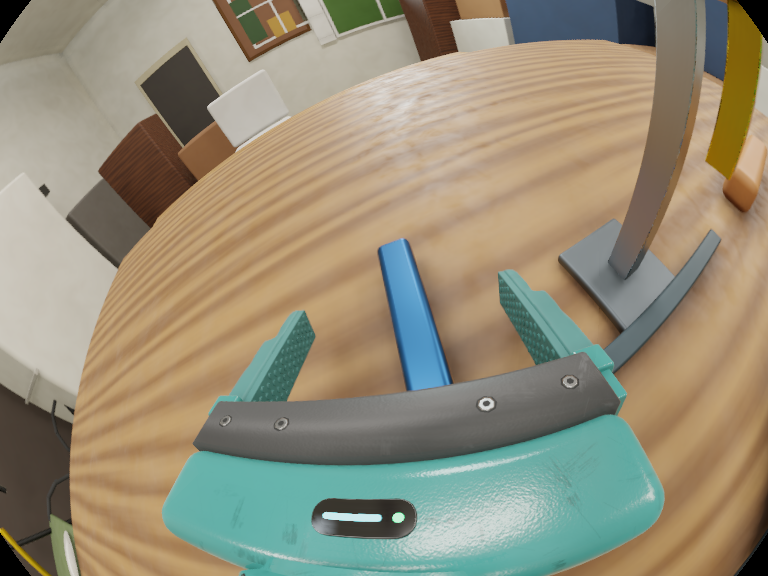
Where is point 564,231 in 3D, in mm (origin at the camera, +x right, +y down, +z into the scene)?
(136, -43, 173)

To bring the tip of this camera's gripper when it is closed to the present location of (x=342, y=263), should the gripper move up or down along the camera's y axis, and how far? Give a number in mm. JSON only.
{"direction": "up", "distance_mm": 31}

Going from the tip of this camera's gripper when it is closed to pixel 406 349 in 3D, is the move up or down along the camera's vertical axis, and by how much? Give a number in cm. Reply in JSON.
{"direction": "down", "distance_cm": 2.1}

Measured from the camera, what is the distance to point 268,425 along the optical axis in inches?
2.42

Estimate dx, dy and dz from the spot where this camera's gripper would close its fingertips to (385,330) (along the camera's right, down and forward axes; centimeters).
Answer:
(-0.9, 1.8, 2.8)

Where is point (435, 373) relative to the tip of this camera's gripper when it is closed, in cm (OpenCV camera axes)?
(1.5, 3.1, -2.5)

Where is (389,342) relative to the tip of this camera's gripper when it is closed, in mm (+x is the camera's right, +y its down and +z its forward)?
(-6, 24, 22)

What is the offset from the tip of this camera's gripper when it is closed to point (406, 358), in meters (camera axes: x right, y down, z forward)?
(0.002, 0.025, -0.016)

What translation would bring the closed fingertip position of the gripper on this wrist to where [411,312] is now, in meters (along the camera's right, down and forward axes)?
(0.006, 0.003, -0.001)

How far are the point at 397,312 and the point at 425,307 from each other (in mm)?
16

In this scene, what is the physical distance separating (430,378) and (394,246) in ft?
0.305

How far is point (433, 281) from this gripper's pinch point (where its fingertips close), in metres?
0.047

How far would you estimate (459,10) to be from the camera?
227.3 centimetres

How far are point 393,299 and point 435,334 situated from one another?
0.034 metres

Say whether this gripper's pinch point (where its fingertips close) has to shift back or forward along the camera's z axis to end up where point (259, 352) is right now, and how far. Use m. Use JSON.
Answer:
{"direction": "back", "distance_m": 0.030}

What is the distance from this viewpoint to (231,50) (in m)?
2.885

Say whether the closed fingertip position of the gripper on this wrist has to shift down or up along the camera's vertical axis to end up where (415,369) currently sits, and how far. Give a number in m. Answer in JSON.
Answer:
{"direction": "down", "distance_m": 0.030}

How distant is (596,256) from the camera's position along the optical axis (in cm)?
14.4

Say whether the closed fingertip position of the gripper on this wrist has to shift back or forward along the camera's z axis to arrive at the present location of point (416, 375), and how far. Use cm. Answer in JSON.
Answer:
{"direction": "back", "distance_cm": 2.3}

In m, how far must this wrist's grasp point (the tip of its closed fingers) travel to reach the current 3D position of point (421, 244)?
0.078
